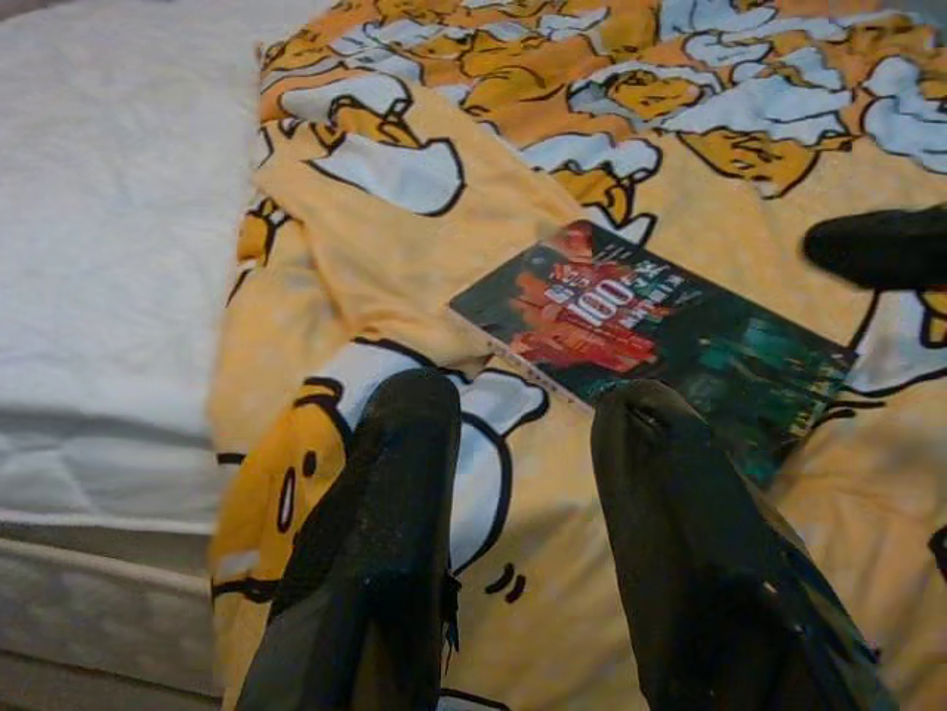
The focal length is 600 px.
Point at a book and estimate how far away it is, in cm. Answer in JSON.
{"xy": [586, 310], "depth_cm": 36.7}
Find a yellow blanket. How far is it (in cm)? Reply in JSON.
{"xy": [435, 132], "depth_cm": 50.2}
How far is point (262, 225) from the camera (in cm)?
40.3
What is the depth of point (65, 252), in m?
0.504
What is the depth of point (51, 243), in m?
0.516
